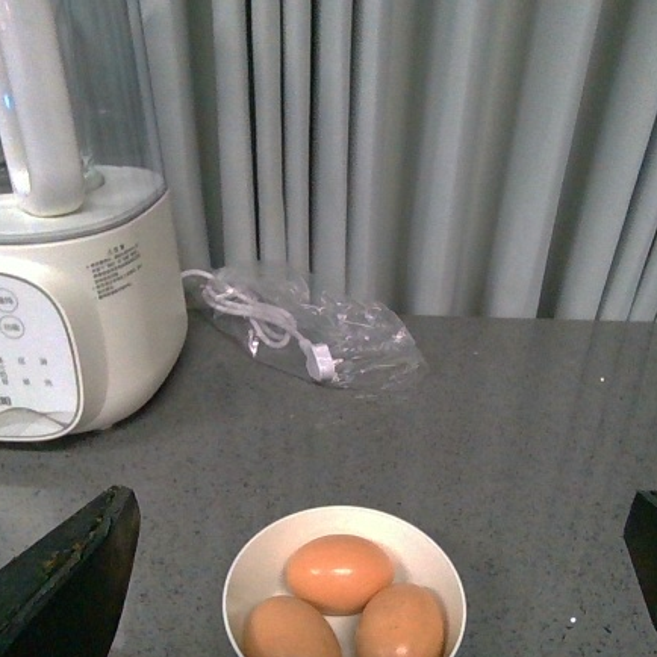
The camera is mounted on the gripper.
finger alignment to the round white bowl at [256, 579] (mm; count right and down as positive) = -44, 185
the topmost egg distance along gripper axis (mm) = 143
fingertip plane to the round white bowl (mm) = 145
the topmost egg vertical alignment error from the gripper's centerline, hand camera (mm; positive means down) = 177
